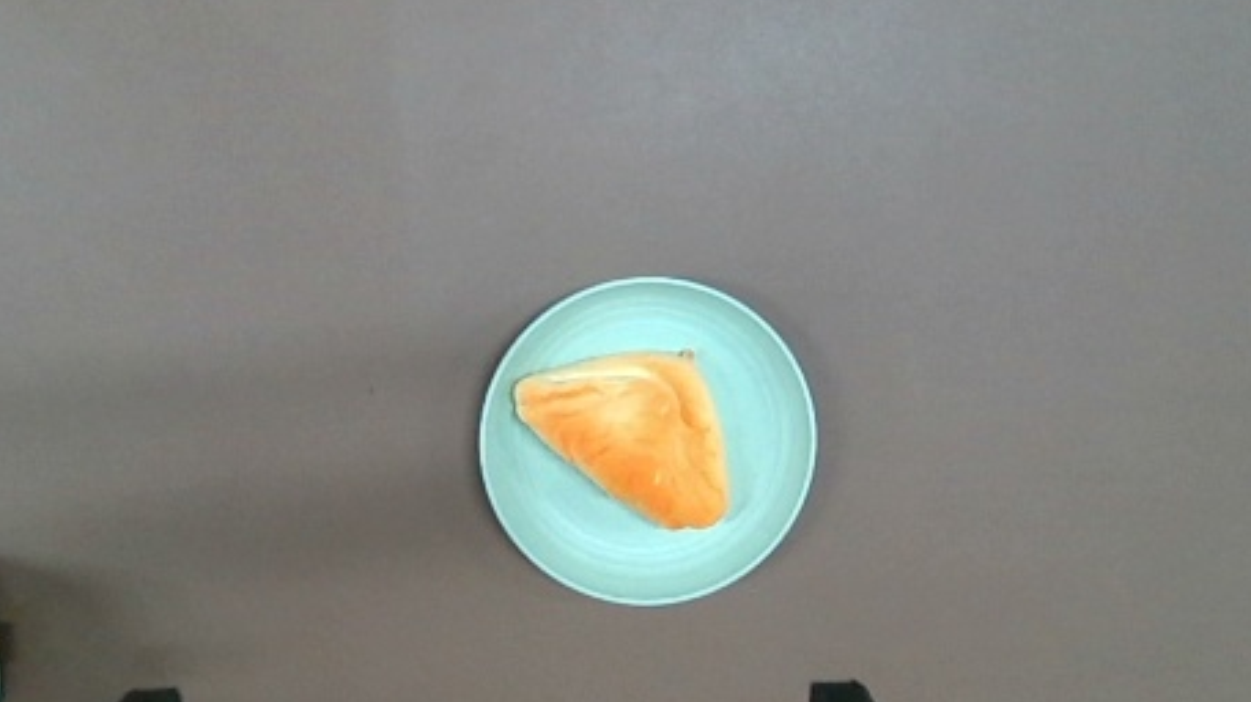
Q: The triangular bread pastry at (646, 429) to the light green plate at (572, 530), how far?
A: Best guess: 0.09 m.
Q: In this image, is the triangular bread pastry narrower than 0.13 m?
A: yes
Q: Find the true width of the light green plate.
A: Around 0.20 m across.
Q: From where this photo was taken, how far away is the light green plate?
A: The camera is 0.65 m from the light green plate.
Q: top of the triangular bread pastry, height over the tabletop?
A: It reaches 0.04 m.
